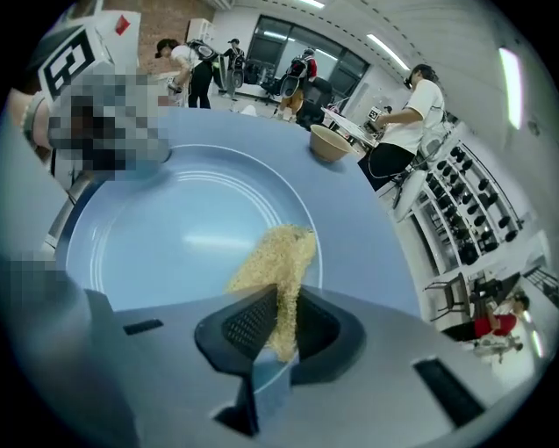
Q: Report the depth value at point (x=225, y=189). [centimeters] Leave out the unit.
A: 15.6
Q: Measure the straight-line distance from point (x=348, y=152) to point (x=332, y=109). [centimeters] Leave out the unit.
A: 465.8
Q: Verify: point (x=348, y=152) has smaller depth from the camera than point (x=309, y=274). Reply YES or NO.
A: NO.
Q: Would you say point (x=332, y=109) or point (x=200, y=208) is farther from the camera?
A: point (x=332, y=109)
Q: how far away is point (x=254, y=242) from the camera in this shot
[centimeters] Leave out the unit.
A: 13.6
Q: Estimate the camera's range to point (x=223, y=239). [centimeters] Leave out the unit.
A: 12.9
Q: Say how far point (x=200, y=208) is from point (x=223, y=239). [centimeters] Leave out the unit.
A: 4.6
